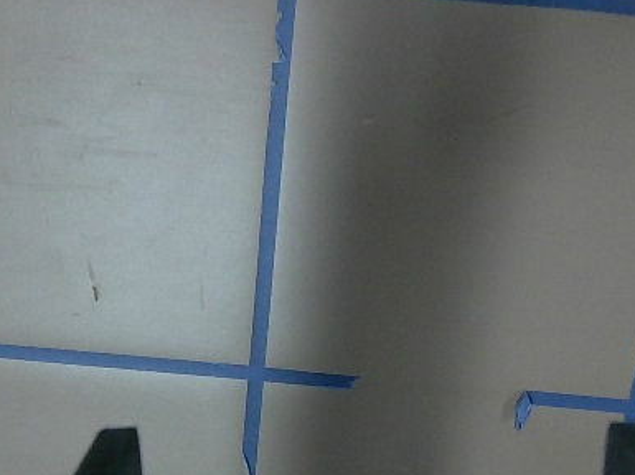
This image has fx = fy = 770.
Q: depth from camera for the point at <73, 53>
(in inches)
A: Roughly 16.6 inches
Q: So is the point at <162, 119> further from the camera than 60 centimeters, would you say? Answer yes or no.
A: No
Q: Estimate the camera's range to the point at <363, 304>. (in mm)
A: Roughly 467 millimeters
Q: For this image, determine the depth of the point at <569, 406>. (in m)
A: Roughly 0.486 meters
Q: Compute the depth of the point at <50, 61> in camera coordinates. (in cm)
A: Roughly 42.4 centimeters
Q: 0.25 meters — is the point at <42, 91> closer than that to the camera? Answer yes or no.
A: No
